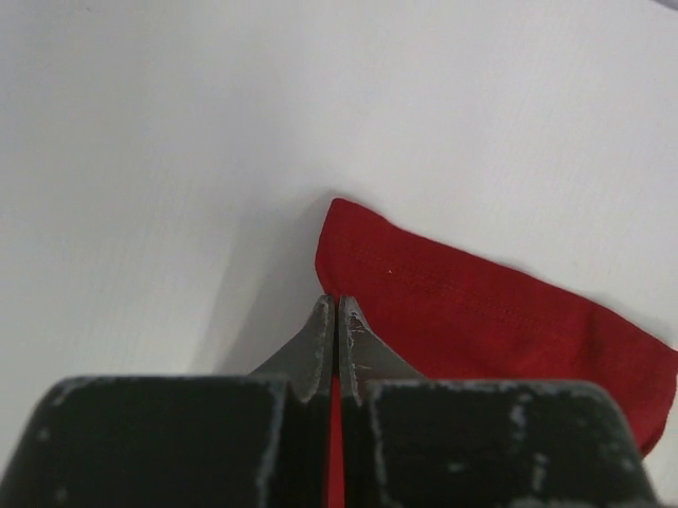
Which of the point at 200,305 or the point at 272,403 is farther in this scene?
the point at 200,305

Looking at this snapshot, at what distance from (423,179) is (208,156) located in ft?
0.304

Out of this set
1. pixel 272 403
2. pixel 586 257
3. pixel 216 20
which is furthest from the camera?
pixel 586 257

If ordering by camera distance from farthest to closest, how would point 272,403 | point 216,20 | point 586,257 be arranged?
point 586,257
point 216,20
point 272,403

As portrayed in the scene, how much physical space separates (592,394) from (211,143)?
0.556ft

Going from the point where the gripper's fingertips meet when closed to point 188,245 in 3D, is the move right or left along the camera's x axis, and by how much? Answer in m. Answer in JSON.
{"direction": "left", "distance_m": 0.065}

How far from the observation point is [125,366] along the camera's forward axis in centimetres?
18.3

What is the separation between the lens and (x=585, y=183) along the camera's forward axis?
18.7 centimetres

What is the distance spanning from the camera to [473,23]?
0.174 m

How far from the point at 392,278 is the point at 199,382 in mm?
133

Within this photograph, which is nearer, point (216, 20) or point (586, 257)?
point (216, 20)

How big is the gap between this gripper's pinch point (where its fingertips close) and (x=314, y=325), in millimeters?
38

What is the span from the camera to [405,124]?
0.583 feet

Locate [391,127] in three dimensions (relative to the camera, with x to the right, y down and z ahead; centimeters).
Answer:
(2.1, -5.6, 17.8)

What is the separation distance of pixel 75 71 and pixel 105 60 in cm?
1.3

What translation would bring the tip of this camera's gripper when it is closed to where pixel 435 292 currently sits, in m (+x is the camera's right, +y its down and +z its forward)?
(0.039, -0.004, 0.015)

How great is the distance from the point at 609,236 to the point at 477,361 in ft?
0.293

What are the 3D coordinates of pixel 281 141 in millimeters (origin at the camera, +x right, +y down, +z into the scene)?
(-26, -49, 175)

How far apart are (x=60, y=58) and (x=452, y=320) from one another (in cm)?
19.0

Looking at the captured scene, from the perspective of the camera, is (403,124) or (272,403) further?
(403,124)

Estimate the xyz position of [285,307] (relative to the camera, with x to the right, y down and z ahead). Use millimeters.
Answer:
(-25, 22, 185)

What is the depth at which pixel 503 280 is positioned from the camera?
6.76 inches

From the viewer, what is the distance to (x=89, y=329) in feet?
0.590

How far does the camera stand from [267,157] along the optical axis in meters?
0.176

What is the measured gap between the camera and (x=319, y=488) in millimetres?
70

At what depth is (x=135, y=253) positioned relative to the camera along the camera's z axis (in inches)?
6.97

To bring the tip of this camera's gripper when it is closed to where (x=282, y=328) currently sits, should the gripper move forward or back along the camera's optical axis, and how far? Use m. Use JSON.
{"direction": "forward", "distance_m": 0.036}
